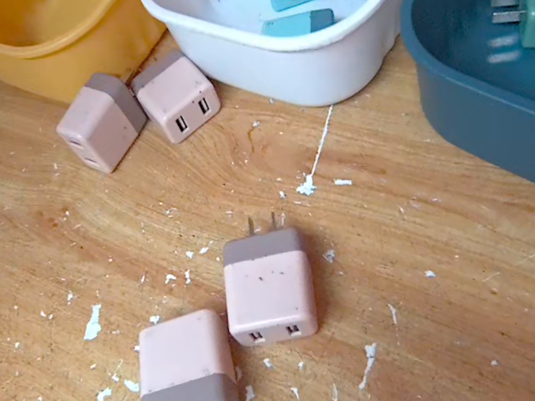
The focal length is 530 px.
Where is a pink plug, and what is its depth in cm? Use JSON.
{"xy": [269, 284], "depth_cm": 25.3}
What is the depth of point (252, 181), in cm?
31.7
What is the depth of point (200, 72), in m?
0.355
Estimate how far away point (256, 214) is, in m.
0.306
